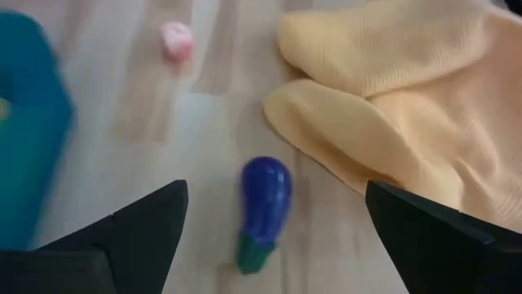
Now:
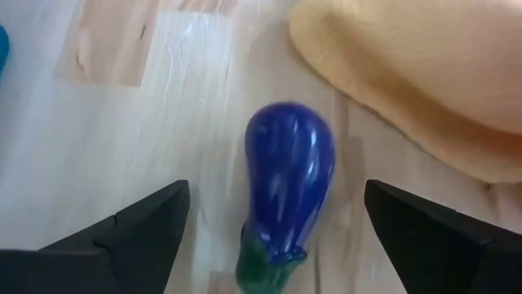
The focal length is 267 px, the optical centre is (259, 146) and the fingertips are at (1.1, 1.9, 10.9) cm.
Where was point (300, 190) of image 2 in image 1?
[274, 208]
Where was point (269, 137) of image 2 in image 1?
[255, 177]
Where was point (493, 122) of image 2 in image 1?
[376, 168]
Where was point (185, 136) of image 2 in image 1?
[199, 176]
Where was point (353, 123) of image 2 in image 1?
[304, 168]
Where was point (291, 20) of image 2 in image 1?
[264, 104]
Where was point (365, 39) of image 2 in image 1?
[309, 120]
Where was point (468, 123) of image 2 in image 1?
[367, 168]
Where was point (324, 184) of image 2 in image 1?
[287, 205]
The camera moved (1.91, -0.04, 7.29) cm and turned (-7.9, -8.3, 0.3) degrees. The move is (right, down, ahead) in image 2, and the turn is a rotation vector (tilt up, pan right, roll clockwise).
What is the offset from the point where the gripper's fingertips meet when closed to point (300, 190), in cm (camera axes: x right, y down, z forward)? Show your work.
In image 1: (274, 208)
Lens distortion: small
Corrected for the turn = (274, 208) rotated by (7.9, 8.3, -0.3) degrees = (313, 171)
Shift in y = 171 - 190 = -19 px
Pixels from centre = 171 - 146 = 25 px
Depth = (focal length · move down - pixels from centre · move ahead) / shift = (267 · (-0.04) - 25 · 7.29) / (-19) = (-10.68 - 182.25) / (-19) = -192.93 / (-19) = 10.2 cm
Right of the camera = (x - centre x) · depth / focal length = (300 - 259) · 10.2 / 267 = 1.6 cm
Down from the camera = (y - centre y) · depth / focal length = (190 - 146) · 10.2 / 267 = 1.7 cm
Offset = (right, down, depth) - fingertips = (1.6, 1.7, 10.2) - (1.1, 1.9, 10.9) = (0.5, -0.2, -0.7) cm
Between the fingers? yes
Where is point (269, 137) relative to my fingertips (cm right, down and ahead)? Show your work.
In image 1: (255, 177)
Lens distortion: small
Corrected for the turn = (255, 177) rotated by (7.9, 8.3, -0.3) degrees = (294, 140)
Shift in x = 294 - 269 = 25 px
Pixels from centre = 294 - 259 = 35 px
Depth = (focal length · move right - pixels from centre · move ahead) / shift = (267 · 1.91 - 35 · 7.29) / 25 = (509.97 - 255.15) / 25 = 254.82 / 25 = 10.2 cm
Right of the camera = (x - centre x) · depth / focal length = (269 - 259) · 10.2 / 267 = 0.4 cm
Down from the camera = (y - centre y) · depth / focal length = (137 - 146) · 10.2 / 267 = -0.3 cm
Offset = (right, down, depth) - fingertips = (0.4, -0.3, 10.2) - (1.1, 1.9, 10.9) = (-0.7, -2.2, -0.7) cm
Between the fingers? no
